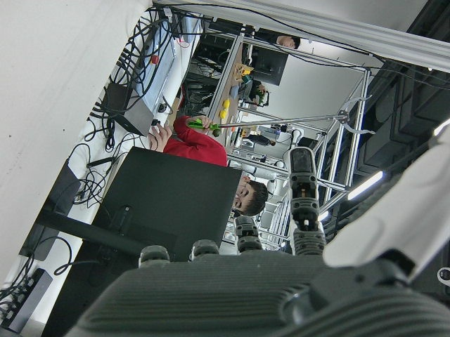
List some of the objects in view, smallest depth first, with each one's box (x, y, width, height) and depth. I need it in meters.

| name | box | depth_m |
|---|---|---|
| metal frame | [158, 0, 292, 212] | 0.733 |
| black power strip | [1, 268, 52, 65] | 0.764 |
| black computer monitor | [42, 147, 199, 190] | 0.806 |
| black cable | [84, 117, 14, 25] | 0.856 |
| black cable | [53, 260, 48, 16] | 0.898 |
| black cable | [103, 118, 12, 34] | 0.947 |

